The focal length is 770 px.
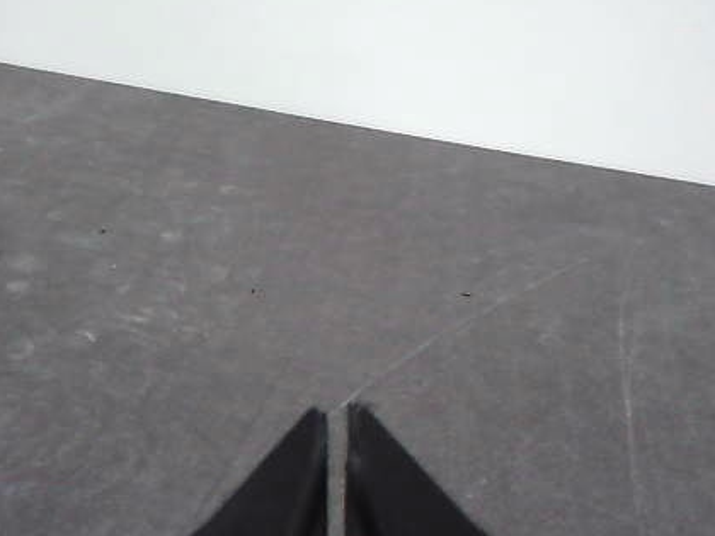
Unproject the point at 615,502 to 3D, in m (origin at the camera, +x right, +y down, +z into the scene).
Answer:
(0.110, 0.100, 0.337)

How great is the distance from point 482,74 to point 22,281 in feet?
1.483

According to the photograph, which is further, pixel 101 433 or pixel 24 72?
pixel 24 72

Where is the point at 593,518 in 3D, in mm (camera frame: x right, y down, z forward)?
(97, 104, 326)

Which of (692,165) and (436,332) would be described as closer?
(436,332)

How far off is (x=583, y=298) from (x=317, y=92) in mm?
336

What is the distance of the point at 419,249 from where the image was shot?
521 millimetres

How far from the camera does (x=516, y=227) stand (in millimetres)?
583

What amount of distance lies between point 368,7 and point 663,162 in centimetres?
31.0

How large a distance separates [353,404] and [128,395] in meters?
0.103

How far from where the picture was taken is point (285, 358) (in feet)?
1.268

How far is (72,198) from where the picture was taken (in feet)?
1.644

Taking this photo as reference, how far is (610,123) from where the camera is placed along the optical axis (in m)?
0.715

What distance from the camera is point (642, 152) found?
2.384ft

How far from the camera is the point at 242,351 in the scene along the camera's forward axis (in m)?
0.385

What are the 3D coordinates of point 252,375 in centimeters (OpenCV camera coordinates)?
(-5.0, 5.1, 36.9)

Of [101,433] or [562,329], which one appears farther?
[562,329]

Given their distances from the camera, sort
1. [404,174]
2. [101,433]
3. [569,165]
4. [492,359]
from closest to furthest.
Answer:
[101,433] → [492,359] → [404,174] → [569,165]

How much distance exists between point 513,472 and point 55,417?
19.8cm

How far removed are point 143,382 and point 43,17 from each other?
481 millimetres

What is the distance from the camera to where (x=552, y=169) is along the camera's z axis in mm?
721

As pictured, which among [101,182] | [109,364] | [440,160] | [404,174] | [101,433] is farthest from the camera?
[440,160]

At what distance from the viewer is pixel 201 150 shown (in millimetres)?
614
